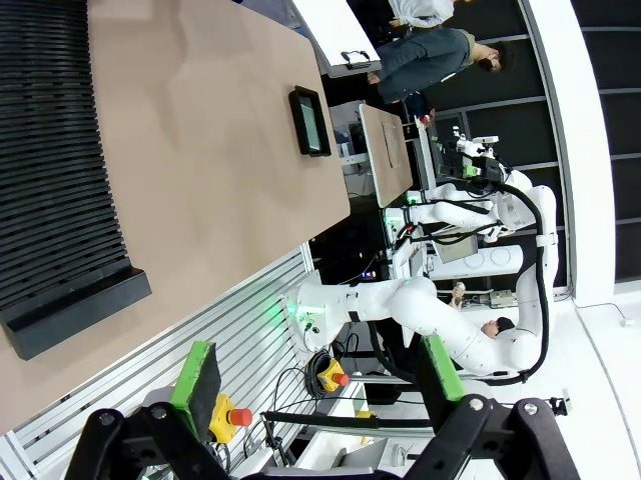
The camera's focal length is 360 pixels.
From where the picture was taken, the point at 111,379 is about 50.6cm away.
From where the picture was taken, the point at 189,283 is about 51.2cm away.
From where the picture was taken, the point at 126,316 is about 40.2cm away.
From where the picture was taken, the point at 328,267 is about 246.1cm away.
From where the picture was taken, the point at 138,425 is about 9.3cm away.
From where the picture was taken, the point at 489,111 is about 406.2cm away.
Along the camera's viewing axis, the point at 474,418 is 9.2cm out.
The 3D distance between the point at 328,267 and the point at 474,418 comes to 237.1cm.
